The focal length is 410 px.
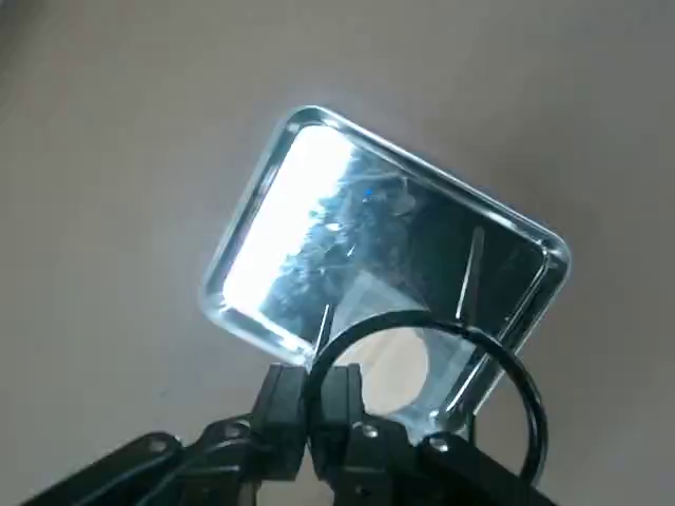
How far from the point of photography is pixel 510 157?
33.7cm

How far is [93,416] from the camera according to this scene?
1.356 ft

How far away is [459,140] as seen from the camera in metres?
0.338

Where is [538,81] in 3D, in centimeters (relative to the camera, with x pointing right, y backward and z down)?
(15.9, -32.5, -14.1)

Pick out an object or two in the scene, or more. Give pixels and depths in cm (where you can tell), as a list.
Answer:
- tray (238, 247): 36.9 cm
- tripod (528, 396)

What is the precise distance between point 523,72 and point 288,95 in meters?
0.192

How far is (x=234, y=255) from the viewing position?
0.370 m

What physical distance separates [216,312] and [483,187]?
0.867 ft

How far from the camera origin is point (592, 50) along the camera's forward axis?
31.8 centimetres

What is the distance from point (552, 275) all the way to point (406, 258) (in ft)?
0.407

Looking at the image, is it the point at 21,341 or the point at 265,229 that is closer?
the point at 265,229

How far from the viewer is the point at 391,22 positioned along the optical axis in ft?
1.074

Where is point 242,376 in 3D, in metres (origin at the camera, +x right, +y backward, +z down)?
(-0.095, -0.391, 0.115)

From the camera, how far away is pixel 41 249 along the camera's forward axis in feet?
1.270

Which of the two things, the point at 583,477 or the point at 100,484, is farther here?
the point at 583,477

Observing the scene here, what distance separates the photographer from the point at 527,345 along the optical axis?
0.363 metres

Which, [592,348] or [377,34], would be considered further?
[592,348]

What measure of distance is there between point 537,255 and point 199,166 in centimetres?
30.3
